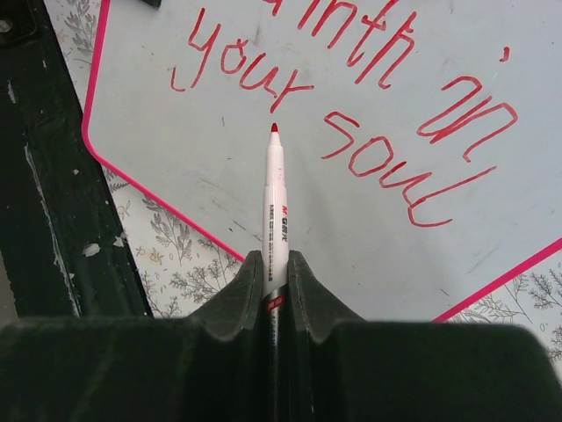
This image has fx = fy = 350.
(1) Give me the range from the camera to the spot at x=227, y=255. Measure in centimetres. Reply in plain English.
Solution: The spot at x=227, y=255 is at a depth of 35.0 cm.
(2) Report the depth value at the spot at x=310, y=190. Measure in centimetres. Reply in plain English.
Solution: From the lens, the spot at x=310, y=190 is about 26.0 cm away.
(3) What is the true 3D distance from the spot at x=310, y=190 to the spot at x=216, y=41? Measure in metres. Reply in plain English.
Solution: Measured in 3D, the distance from the spot at x=310, y=190 to the spot at x=216, y=41 is 0.121 m.
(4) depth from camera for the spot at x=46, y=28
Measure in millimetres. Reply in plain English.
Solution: The depth of the spot at x=46, y=28 is 420 mm.
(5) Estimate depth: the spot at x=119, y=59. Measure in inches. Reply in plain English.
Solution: In camera coordinates, the spot at x=119, y=59 has a depth of 10.2 in.
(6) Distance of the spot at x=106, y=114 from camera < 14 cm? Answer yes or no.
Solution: No
